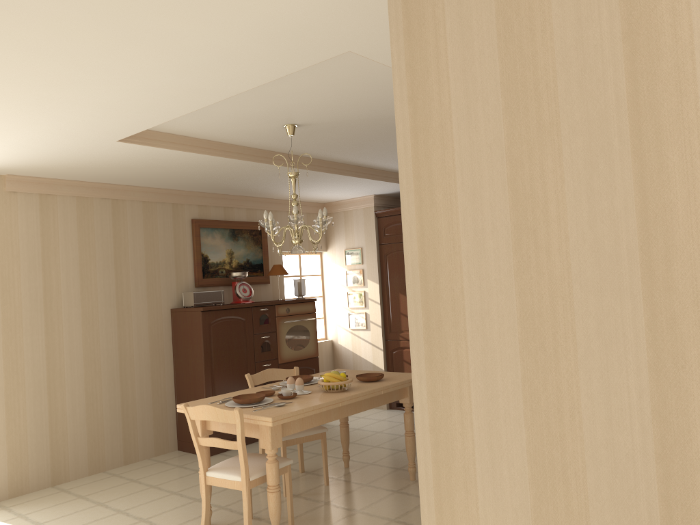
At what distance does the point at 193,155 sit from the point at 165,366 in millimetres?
2241

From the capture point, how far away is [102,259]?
5.33 metres

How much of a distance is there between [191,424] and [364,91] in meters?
2.21

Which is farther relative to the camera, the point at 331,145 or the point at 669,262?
the point at 331,145

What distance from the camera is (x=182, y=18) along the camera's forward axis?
2.25m

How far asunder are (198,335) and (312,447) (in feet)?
4.82

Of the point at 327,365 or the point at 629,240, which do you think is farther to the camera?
the point at 327,365

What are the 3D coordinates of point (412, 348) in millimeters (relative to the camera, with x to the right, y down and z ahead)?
(192, 263, 1860)

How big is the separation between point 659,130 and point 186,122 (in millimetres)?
3193

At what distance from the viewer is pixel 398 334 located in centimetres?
693

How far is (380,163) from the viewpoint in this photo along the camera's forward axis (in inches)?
226

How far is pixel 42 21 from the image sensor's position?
220cm

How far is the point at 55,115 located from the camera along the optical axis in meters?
3.32

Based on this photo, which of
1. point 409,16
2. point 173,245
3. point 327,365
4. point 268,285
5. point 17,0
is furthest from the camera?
point 327,365

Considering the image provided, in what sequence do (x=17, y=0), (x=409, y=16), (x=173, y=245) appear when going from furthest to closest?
(x=173, y=245) → (x=17, y=0) → (x=409, y=16)

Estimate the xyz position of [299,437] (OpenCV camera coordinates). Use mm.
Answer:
(-369, 1269, 4387)

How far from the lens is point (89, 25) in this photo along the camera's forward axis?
2.26m

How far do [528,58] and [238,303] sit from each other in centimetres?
492

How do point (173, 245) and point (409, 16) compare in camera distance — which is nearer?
point (409, 16)

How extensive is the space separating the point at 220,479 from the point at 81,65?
234 cm

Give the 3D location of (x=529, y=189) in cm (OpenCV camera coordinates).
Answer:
(48, -20, 161)

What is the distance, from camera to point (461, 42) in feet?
5.70

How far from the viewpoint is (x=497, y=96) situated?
1667mm
